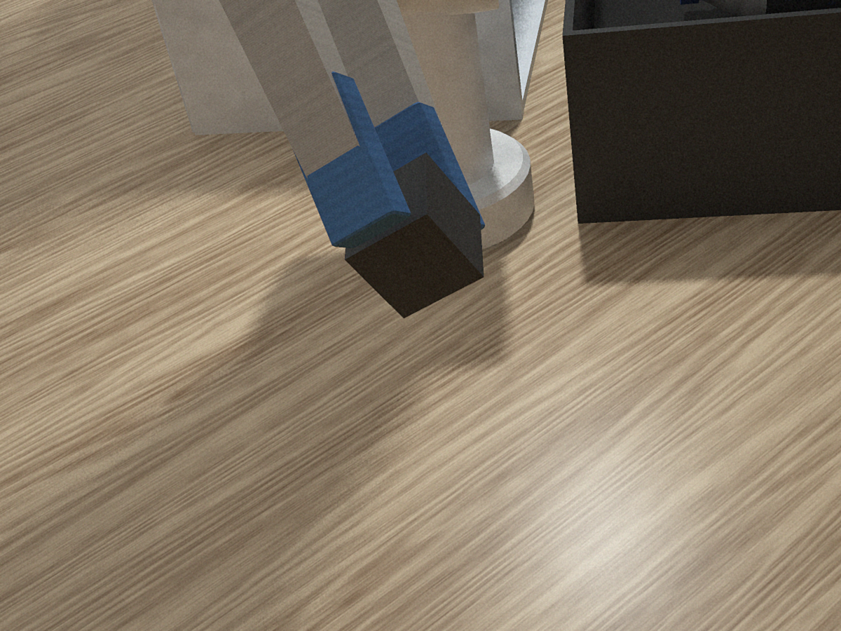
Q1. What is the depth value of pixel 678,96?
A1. 62.0 cm

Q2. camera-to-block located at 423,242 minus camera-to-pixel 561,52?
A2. -60.6 cm

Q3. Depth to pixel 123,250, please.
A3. 73.4 cm

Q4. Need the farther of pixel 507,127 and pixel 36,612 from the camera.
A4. pixel 507,127

